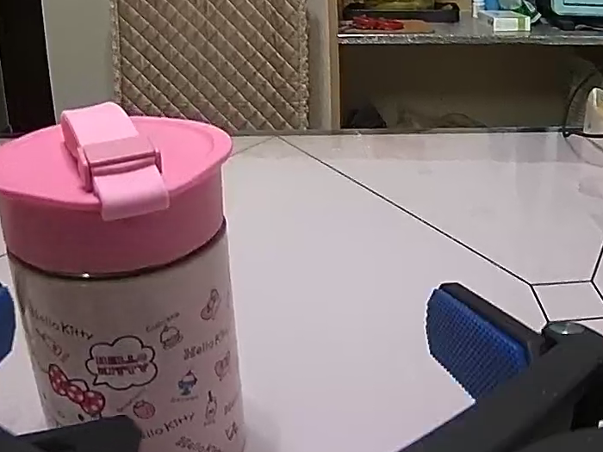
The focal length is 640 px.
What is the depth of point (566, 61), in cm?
122.2
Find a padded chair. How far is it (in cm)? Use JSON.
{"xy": [211, 39], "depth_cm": 132.7}
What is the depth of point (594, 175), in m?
0.52
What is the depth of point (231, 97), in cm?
133.7
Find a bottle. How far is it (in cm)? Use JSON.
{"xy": [122, 316], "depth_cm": 20.3}
